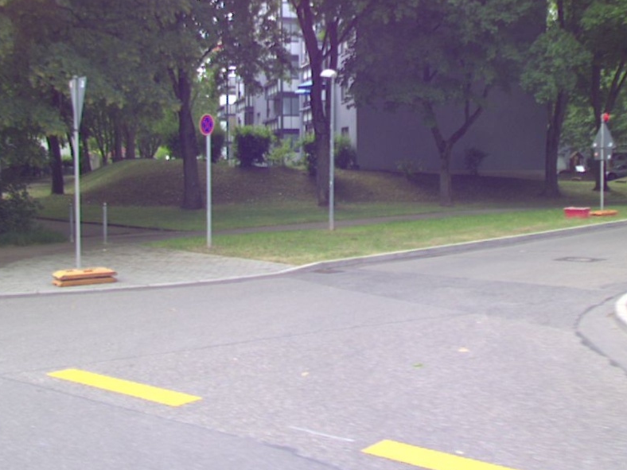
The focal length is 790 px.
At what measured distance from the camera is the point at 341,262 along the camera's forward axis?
46.0 ft

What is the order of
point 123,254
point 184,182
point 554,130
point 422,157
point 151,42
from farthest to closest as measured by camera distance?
point 422,157
point 554,130
point 184,182
point 151,42
point 123,254

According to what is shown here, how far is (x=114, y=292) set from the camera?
36.1 feet

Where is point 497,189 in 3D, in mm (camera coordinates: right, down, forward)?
(9996, -2430, 43043)

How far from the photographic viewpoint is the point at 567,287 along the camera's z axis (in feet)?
34.5

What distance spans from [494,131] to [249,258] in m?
34.0

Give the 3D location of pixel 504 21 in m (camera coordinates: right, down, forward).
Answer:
(7.64, -8.32, 31.25)

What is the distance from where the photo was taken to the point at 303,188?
39.3 meters

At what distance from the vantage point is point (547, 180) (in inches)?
1845

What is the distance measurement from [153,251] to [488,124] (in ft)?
109

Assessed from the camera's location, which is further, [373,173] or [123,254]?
[373,173]

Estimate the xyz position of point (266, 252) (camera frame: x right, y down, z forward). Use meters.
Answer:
(-0.88, 0.31, 14.98)

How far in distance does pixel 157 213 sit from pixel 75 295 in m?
21.1

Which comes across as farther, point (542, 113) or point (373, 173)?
point (542, 113)

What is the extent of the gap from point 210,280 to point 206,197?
25928 mm

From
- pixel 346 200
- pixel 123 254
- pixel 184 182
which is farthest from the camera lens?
pixel 346 200

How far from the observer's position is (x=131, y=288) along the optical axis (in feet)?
37.3

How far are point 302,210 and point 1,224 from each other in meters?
14.3

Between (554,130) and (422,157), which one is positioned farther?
(422,157)

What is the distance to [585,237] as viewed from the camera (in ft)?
61.2

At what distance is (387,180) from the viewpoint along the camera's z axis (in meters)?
41.6

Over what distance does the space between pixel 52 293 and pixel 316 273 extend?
4.09 m

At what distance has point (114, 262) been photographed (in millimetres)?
14305
